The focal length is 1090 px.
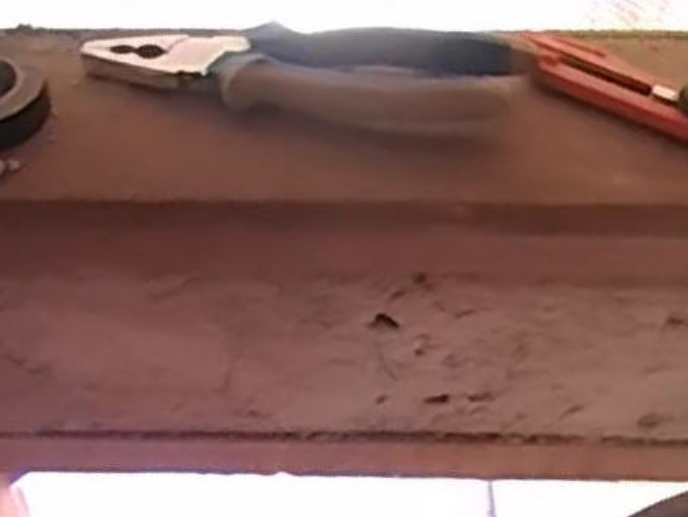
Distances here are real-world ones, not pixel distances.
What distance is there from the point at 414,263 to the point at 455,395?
4.70 inches

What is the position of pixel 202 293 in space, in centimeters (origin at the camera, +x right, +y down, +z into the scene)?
(-6.5, 1.6, 50.3)

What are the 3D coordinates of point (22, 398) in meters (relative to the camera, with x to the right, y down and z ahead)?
(-0.175, 0.076, 0.582)

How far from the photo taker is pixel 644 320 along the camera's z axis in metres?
0.527

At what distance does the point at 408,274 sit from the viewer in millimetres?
496

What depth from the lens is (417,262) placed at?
0.491 m

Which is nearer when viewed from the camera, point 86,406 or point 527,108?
point 527,108

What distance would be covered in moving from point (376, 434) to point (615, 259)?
19.2 centimetres

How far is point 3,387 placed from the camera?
57.3 cm

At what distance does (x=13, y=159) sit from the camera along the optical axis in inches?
18.69

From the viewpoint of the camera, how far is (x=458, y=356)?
553 millimetres

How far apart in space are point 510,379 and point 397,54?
17.9cm

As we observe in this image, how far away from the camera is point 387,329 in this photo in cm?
53.4

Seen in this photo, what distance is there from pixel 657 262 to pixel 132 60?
25.5 centimetres

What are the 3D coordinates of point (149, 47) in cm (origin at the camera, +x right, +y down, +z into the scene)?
(-9.2, -10.0, 51.7)

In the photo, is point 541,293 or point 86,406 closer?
point 541,293

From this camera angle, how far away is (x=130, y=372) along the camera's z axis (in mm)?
558

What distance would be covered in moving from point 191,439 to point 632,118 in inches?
11.70

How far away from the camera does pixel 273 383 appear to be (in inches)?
22.53

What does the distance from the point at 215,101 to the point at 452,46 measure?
0.369 feet

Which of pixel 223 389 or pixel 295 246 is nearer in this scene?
pixel 295 246
